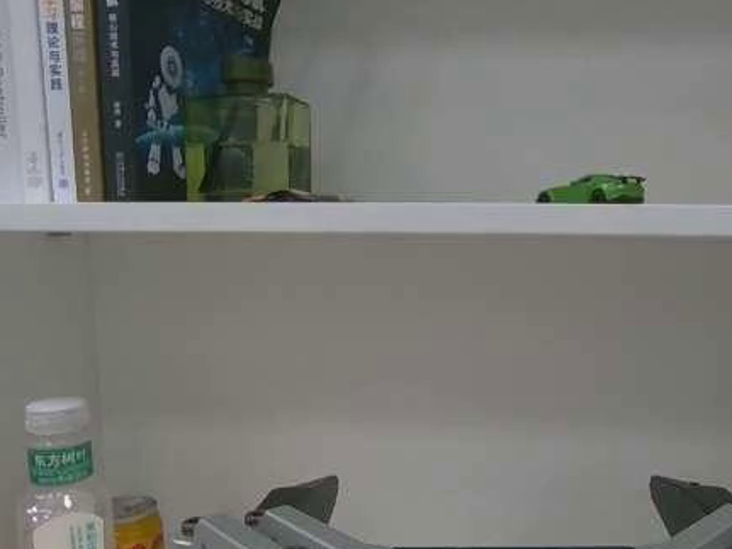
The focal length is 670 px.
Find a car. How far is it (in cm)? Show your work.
Location: (590, 191)
Endpoints: (549, 188), (644, 188)
Apparent size = 644 - 549 = 95 px
True size ≈ 6.9 cm
Distance = focal length * true size / apparent size = 670 * 6.9 / 95 = 48.7 cm
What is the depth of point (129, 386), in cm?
69.4
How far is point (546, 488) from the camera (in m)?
0.676
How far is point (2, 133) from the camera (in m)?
0.480
